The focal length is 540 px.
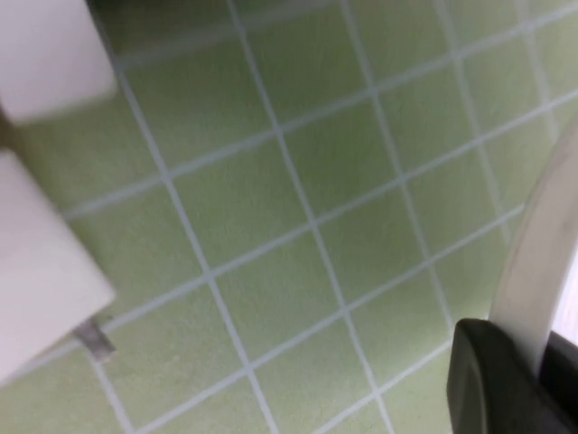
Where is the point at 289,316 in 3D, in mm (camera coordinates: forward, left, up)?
(216, -2, -36)

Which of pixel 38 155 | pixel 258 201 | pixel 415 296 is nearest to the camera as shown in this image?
pixel 38 155

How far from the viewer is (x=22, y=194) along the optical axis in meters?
0.151

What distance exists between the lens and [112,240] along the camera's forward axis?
0.614 ft

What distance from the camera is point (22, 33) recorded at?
14.8 cm

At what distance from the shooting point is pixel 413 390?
0.242m

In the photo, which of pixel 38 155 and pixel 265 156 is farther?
pixel 265 156

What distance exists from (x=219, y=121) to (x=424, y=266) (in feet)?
0.366

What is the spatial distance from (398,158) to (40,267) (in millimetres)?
149

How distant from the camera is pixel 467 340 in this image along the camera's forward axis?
103mm

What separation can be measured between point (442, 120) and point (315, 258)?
0.286 ft

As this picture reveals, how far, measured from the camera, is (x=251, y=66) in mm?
206

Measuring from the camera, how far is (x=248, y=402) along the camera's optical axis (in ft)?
0.689

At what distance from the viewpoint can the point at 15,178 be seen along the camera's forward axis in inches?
5.91

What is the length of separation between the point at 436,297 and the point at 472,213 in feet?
0.140

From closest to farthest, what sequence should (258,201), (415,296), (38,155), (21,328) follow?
(21,328), (38,155), (258,201), (415,296)

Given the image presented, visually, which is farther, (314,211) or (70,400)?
(314,211)

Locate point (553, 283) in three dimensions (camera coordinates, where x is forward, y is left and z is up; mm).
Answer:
(91, -44, -10)

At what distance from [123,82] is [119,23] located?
2.0 centimetres

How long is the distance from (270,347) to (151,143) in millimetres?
90

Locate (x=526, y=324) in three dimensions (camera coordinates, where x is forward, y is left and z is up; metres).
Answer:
(0.096, -0.042, -0.017)

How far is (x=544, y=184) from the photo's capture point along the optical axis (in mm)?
97

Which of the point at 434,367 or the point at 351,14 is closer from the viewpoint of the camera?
the point at 351,14
